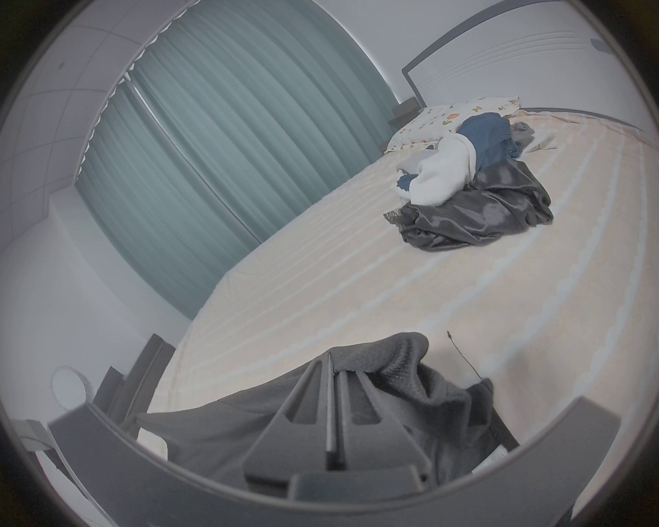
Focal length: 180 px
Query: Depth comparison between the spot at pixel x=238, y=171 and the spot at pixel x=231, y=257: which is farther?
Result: the spot at pixel x=231, y=257
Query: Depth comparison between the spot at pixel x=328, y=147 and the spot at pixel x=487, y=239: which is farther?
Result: the spot at pixel x=328, y=147
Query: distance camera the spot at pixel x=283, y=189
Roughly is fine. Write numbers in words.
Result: one hundred forty-two centimetres
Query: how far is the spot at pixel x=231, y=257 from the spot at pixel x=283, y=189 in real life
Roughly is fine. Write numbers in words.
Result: eighty-seven centimetres
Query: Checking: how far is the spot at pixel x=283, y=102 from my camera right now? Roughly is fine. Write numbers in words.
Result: one hundred eight centimetres
